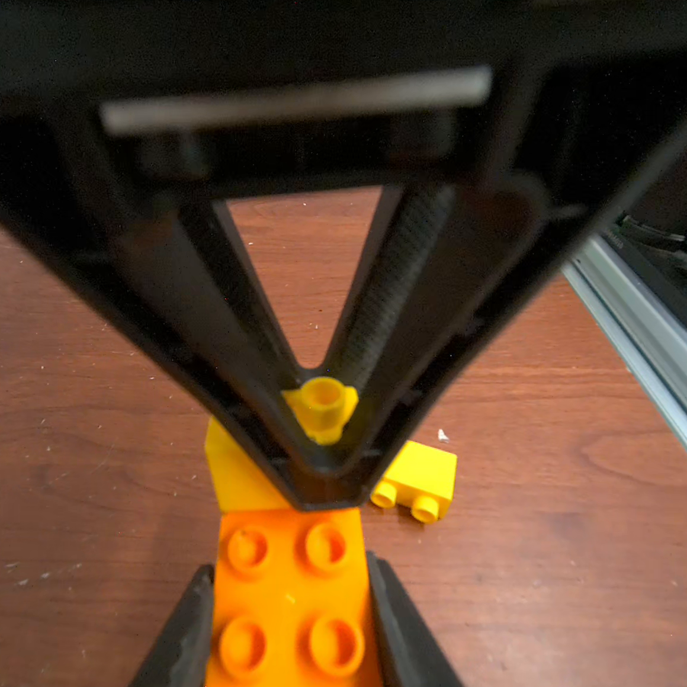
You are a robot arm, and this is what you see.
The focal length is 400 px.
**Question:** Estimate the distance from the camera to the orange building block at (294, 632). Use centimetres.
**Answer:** 7.7 cm.

